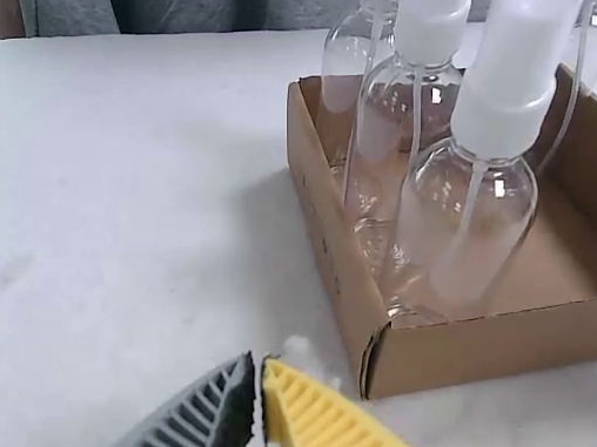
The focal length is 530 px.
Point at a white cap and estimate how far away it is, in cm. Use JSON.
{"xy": [508, 88], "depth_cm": 13.0}
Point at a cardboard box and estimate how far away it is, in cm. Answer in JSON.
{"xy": [576, 246], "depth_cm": 28.0}
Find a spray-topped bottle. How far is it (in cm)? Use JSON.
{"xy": [469, 195], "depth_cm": 16.2}
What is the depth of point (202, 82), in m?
0.400
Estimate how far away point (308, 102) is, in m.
0.280
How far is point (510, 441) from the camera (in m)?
0.211
